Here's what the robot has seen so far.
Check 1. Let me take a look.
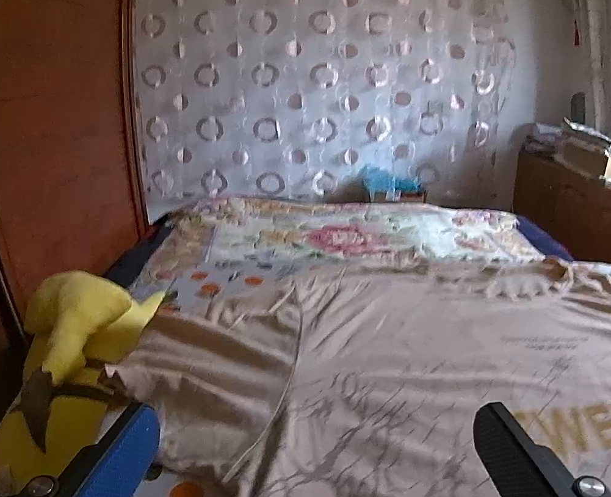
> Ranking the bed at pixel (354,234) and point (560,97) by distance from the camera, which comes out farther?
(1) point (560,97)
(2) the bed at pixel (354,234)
1
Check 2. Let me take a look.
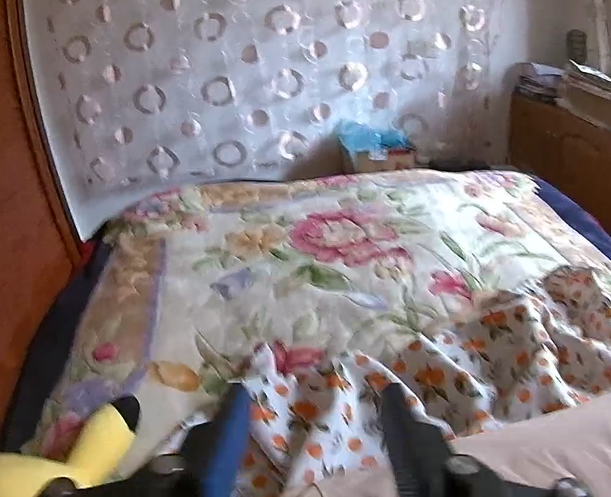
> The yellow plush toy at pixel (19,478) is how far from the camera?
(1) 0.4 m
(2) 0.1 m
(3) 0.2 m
3
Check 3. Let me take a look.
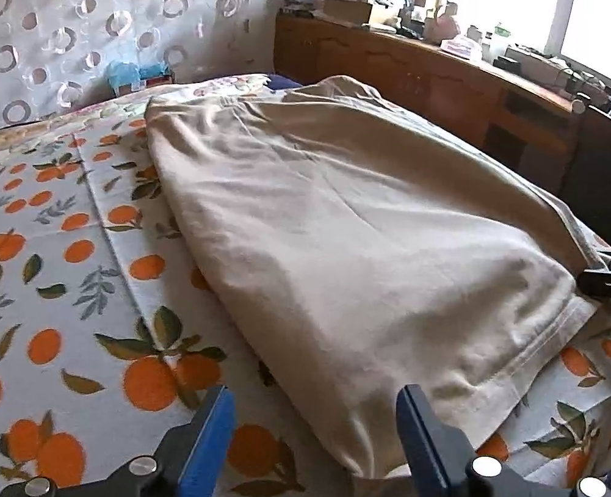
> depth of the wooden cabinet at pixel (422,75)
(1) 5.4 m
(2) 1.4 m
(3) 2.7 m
2
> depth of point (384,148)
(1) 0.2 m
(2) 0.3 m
2
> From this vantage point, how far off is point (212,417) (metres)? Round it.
0.1 m.
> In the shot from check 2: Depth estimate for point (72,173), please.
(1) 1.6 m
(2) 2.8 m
1
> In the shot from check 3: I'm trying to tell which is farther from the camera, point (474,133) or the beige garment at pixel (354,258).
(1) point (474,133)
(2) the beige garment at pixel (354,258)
1
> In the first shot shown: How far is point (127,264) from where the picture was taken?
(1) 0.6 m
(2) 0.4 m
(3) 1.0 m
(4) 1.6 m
3
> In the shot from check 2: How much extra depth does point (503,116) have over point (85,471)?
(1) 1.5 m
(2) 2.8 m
1
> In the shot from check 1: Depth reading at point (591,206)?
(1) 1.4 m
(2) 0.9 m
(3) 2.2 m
1
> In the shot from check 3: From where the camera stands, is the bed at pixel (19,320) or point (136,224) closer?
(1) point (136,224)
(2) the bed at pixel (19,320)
2
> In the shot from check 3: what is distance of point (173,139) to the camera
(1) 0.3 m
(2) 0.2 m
1
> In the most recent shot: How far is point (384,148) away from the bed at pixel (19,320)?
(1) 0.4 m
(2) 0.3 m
2
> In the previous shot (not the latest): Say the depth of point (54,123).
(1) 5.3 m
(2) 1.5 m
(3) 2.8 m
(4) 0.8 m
2
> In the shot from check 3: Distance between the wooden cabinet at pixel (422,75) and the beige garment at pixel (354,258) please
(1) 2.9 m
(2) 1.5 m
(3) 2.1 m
2
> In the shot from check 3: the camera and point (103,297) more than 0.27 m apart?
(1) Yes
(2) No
2
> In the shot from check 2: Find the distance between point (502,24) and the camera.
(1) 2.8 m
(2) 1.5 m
2
